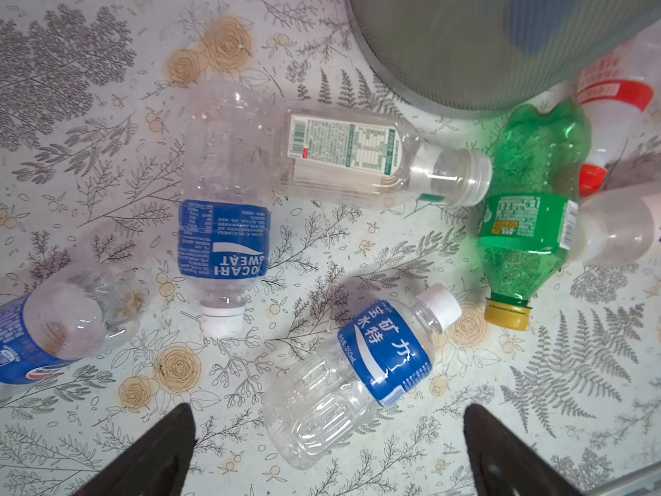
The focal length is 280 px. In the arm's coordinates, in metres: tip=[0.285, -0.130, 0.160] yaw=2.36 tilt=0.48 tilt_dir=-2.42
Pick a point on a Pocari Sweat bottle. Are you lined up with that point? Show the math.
Pocari Sweat bottle: at (229, 180)
Where the gripper would land: (323, 323)
Gap right in the picture ≈ -0.064 m
Gap up in the picture ≈ 0.103 m
Picture right, in the arm's axes = (cos(yaw), sin(yaw)) = (cos(2.36), sin(2.36)) = (-0.710, 0.704)
Picture up, in the arm's axes = (-sin(yaw), cos(yaw)) = (-0.704, -0.710)
Move = gap right × picture right + gap up × picture up = -0.064 × (-0.710, 0.704) + 0.103 × (-0.704, -0.710) = (-0.027, -0.118) m
New position = tip + move = (0.285, -0.130) + (-0.027, -0.118) = (0.258, -0.248) m
Distance to move = √((-0.027)² + (-0.118)²) = 0.121 m
Lined up (within 0.02 m)? 0.121 ≥ 0.02, so no
